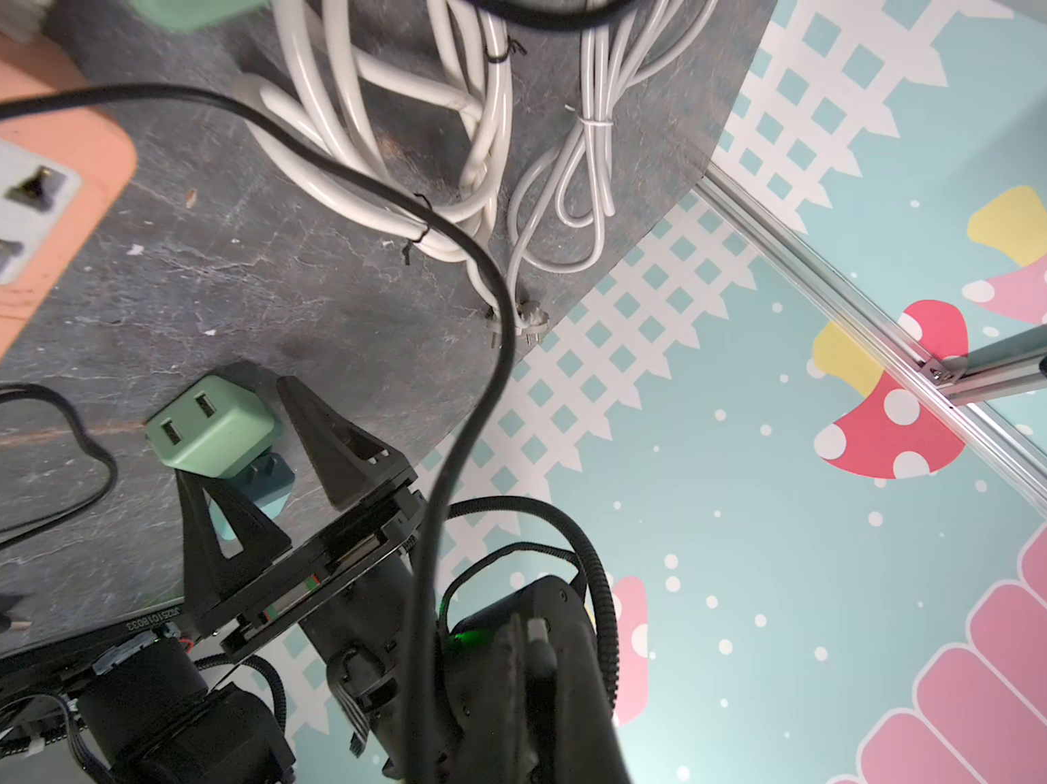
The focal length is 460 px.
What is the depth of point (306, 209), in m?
0.20
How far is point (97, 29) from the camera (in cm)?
11.4
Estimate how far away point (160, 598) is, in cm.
34.7
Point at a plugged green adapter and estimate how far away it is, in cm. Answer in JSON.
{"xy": [215, 427], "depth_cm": 21.5}
